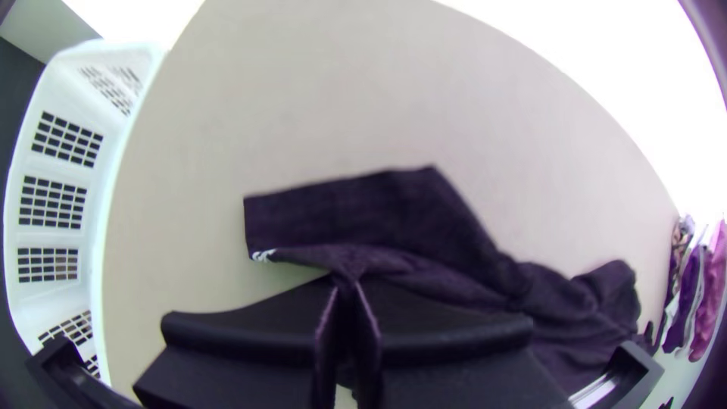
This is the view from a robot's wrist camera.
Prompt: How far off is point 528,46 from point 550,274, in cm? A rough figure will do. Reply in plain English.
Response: The straight-line distance between point 550,274 and point 528,46 is 23 cm.

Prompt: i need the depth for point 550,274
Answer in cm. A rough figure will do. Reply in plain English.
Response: From the lens, point 550,274 is about 17 cm away.

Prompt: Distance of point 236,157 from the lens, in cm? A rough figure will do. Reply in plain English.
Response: Along the camera's viewing axis, point 236,157 is 16 cm out.

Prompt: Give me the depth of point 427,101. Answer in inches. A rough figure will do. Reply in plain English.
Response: Point 427,101 sits 7 in from the camera.

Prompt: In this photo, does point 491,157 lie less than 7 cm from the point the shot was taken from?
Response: No.

